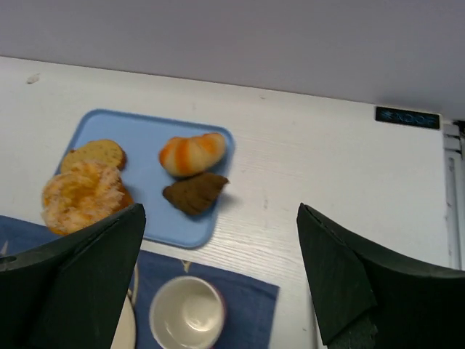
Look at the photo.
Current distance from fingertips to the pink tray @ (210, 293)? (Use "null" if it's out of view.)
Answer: null
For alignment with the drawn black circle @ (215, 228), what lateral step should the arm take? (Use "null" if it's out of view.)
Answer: null
